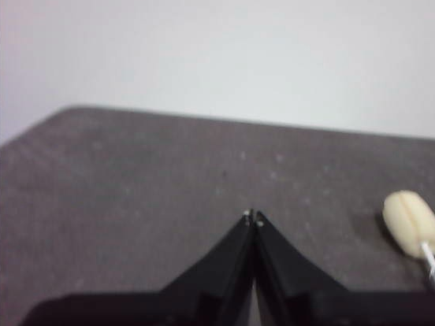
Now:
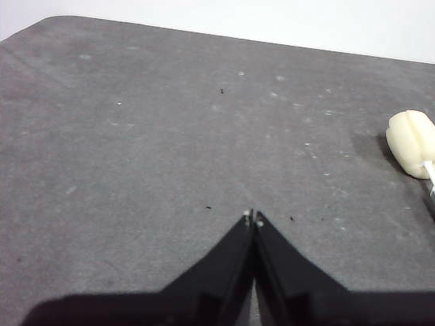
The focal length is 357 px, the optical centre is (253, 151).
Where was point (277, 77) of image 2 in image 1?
[277, 158]
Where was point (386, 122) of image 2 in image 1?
[381, 203]
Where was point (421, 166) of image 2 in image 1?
[419, 247]
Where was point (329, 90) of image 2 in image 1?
[326, 169]
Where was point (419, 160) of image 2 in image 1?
[416, 241]
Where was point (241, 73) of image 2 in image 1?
[243, 155]
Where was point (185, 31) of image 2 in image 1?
[190, 115]
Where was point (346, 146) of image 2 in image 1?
[345, 226]
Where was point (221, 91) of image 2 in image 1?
[224, 174]
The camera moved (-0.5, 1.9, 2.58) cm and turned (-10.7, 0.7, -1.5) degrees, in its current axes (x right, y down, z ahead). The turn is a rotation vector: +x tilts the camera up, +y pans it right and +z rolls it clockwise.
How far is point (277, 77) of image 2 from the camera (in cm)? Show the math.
Match in image 1: (277, 158)
Lens distortion: small
Corrected for the turn = (277, 158) rotated by (10.7, -0.7, 1.5) degrees = (274, 91)
Disparity in y = 91 - 77 = 14 px
Pixels from centre = 91 - 151 = -60 px
Depth = (focal length * move down - pixels from centre * move ahead) / disparity = (357 * 1.9 - (-60) * 2.58) / 14 = (678.3 - (-154.8)) / 14 = 833.1 / 14 = 59.5 cm
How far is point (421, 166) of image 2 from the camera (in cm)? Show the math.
Match in image 1: (419, 247)
Lens distortion: small
Corrected for the turn = (419, 247) rotated by (10.7, -0.7, 1.5) degrees = (407, 182)
Disparity in y = 182 - 166 = 16 px
Pixels from centre = 182 - 151 = 31 px
Depth = (focal length * move down - pixels from centre * move ahead) / disparity = (357 * 1.9 - 31 * 2.58) / 16 = (678.3 - 79.98) / 16 = 598.32 / 16 = 37.4 cm
